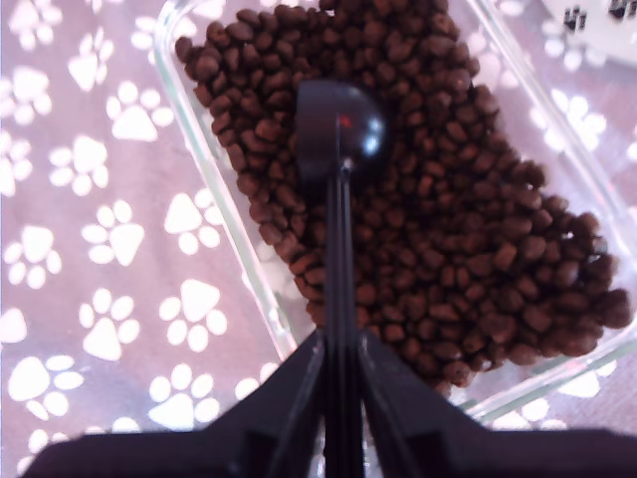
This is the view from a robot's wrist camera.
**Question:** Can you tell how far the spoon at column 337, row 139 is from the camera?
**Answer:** The spoon at column 337, row 139 sits about 15.6 centimetres away.

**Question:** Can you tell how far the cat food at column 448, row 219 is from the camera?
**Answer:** The cat food at column 448, row 219 sits about 17.6 centimetres away.

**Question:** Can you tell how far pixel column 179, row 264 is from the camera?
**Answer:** Pixel column 179, row 264 sits about 21.8 centimetres away.

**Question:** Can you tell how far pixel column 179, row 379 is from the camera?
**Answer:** Pixel column 179, row 379 sits about 20.8 centimetres away.

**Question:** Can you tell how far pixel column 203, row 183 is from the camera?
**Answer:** Pixel column 203, row 183 sits about 22.4 centimetres away.

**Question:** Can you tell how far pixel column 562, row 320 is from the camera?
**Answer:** Pixel column 562, row 320 sits about 14.4 centimetres away.

